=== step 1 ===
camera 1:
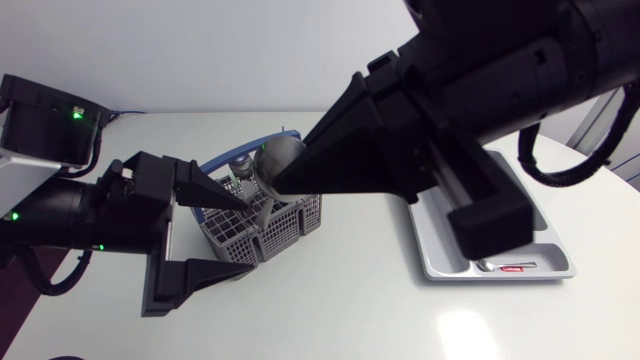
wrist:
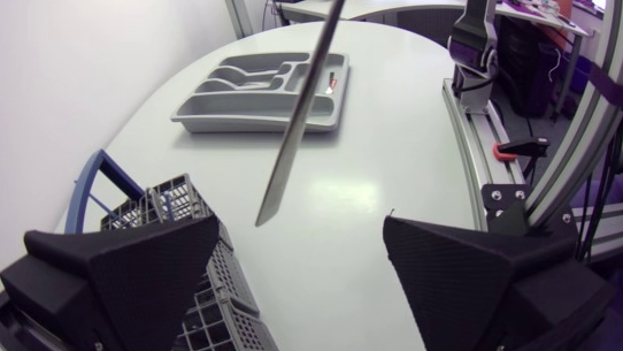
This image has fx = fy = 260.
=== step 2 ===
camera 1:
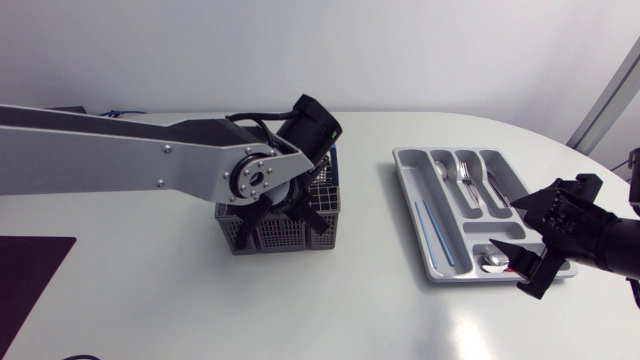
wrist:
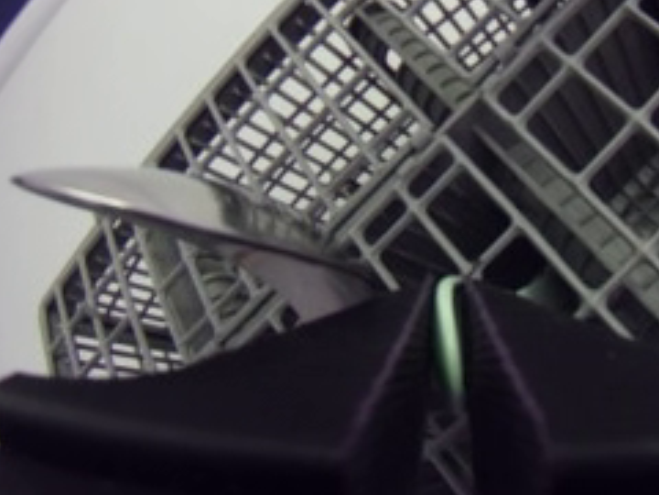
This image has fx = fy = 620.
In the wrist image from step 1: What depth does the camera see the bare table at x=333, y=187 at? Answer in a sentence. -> In camera coordinates, the bare table at x=333, y=187 has a depth of 38.8 cm.
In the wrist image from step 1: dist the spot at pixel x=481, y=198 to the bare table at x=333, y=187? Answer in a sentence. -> As the crow flies, the spot at pixel x=481, y=198 to the bare table at x=333, y=187 is 21.3 cm.
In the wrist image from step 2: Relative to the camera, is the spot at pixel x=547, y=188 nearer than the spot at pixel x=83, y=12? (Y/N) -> Y.
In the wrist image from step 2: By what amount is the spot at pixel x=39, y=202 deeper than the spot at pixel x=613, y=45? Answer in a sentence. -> The camera's distance to the spot at pixel x=39, y=202 is greater than its distance to the spot at pixel x=613, y=45 by 37.3 cm.
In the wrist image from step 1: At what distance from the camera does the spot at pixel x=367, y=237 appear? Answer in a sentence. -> The estimated depth of the spot at pixel x=367, y=237 from the camera is 32.7 cm.
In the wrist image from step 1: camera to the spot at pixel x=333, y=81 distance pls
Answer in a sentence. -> The z-distance from the camera to the spot at pixel x=333, y=81 is 57.3 cm.
